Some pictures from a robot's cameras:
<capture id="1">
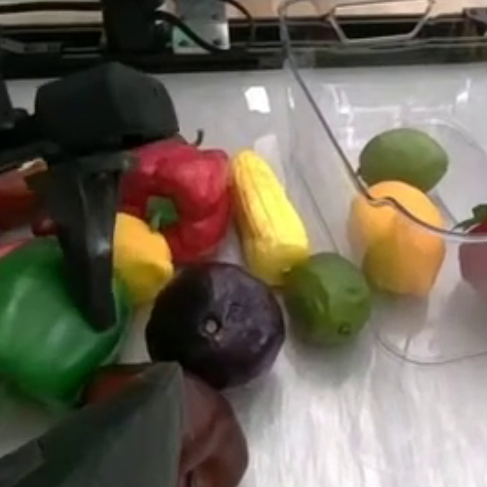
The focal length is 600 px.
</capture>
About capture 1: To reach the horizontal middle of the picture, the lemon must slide left.
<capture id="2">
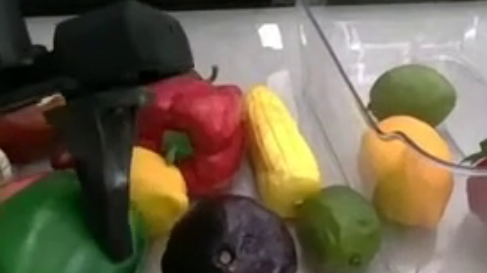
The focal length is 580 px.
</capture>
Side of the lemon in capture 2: right.
